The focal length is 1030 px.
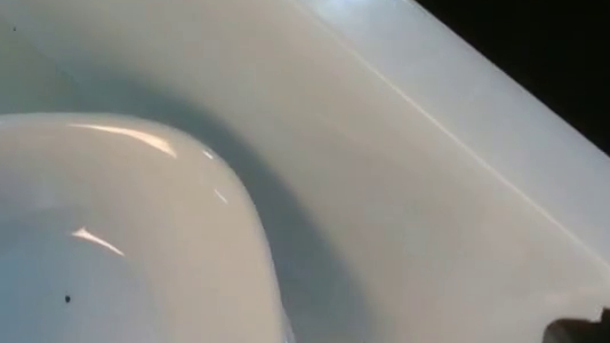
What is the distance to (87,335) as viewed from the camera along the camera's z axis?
0.904 ft

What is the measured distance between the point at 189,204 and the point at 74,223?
0.114ft

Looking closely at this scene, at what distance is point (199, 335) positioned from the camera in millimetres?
271

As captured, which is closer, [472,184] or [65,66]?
[472,184]

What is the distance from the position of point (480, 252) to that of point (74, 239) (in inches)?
4.45

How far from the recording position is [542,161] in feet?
0.696

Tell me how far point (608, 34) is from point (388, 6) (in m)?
0.170

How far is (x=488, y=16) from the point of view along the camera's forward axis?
36.9 cm

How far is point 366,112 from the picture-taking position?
0.225m

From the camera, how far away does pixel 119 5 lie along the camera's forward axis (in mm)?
276

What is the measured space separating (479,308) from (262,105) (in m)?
0.072

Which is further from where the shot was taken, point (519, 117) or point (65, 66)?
point (65, 66)

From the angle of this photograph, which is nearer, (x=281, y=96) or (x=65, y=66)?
(x=281, y=96)

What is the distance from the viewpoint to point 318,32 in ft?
0.728

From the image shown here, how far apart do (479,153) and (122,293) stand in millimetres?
114

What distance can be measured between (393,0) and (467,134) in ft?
0.115

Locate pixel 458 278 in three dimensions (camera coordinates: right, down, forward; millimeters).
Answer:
(36, 25, 247)

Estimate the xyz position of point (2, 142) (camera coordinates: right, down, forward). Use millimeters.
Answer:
(-81, -8, 271)

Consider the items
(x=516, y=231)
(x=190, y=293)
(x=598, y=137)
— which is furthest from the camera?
(x=598, y=137)

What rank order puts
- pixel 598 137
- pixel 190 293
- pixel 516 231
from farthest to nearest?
pixel 598 137 → pixel 190 293 → pixel 516 231

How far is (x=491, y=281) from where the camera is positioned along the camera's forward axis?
0.236 m

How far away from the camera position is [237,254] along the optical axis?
26.5 centimetres

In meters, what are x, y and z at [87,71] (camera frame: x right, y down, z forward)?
(-0.070, -0.032, 0.329)
